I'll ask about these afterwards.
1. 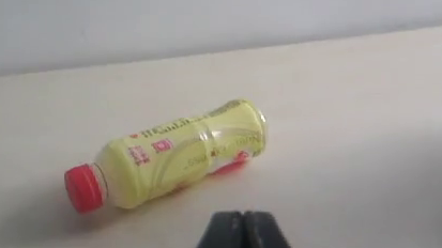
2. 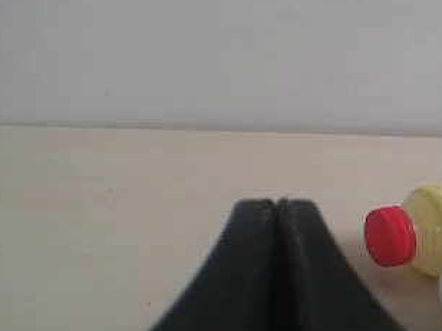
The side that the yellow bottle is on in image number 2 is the right.
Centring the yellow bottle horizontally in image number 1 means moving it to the right.
